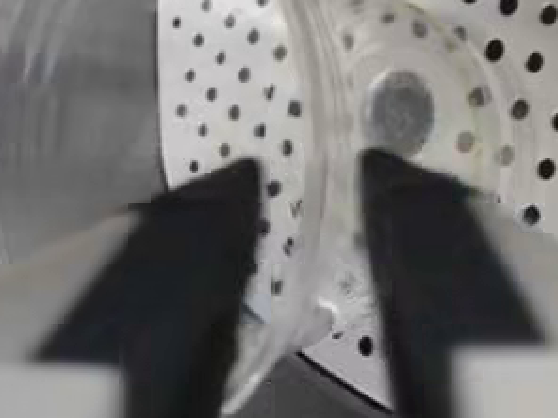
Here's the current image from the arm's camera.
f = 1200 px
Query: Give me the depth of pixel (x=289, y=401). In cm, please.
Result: 29.7
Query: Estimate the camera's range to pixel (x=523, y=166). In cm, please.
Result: 21.8
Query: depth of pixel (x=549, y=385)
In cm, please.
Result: 6.7
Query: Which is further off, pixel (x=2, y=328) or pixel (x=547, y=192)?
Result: pixel (x=547, y=192)
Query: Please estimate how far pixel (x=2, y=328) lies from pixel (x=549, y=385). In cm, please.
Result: 3.4
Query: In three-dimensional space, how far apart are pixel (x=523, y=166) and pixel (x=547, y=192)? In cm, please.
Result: 0.7
